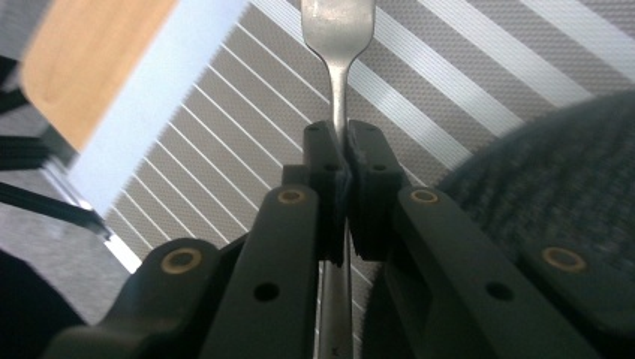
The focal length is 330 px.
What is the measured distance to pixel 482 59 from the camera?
0.136m

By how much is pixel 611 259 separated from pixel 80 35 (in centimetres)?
28.3

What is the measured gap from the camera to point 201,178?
0.578 feet

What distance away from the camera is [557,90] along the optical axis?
13.0 cm

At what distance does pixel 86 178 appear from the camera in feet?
0.650

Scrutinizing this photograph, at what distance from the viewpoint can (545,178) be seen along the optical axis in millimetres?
117

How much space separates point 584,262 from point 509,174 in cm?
6.4

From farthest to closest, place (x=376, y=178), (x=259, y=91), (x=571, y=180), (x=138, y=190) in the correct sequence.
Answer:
1. (x=138, y=190)
2. (x=259, y=91)
3. (x=571, y=180)
4. (x=376, y=178)

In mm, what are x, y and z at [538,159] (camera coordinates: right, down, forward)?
(79, -7, 115)

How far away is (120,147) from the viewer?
0.189m

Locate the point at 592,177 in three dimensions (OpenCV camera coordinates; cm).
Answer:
(9.8, -0.1, 11.5)

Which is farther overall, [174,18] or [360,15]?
[174,18]

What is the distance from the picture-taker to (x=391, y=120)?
5.81 inches

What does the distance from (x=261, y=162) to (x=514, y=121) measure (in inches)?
4.57

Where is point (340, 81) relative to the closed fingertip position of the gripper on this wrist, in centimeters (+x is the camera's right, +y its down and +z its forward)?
(0.4, -3.2, 1.2)

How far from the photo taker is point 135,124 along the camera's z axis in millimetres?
185

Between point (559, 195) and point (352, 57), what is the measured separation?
9.1cm

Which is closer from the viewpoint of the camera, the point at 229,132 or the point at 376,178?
the point at 376,178

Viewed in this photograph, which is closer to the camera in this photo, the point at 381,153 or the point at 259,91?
the point at 381,153

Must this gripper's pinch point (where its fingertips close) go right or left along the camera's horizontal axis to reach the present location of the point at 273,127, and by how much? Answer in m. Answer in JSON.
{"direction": "left", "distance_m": 0.027}

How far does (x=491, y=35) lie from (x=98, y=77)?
209 mm

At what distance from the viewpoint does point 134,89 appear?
7.23 inches

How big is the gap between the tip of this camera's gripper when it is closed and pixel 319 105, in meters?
0.057

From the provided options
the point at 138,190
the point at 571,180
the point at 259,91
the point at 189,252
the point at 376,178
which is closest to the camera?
the point at 189,252

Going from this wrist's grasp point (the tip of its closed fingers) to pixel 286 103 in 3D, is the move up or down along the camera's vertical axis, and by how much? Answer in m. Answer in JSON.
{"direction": "up", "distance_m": 0.033}

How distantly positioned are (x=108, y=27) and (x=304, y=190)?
0.587 ft

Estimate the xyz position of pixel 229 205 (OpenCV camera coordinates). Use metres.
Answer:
(-0.047, 0.014, 0.173)
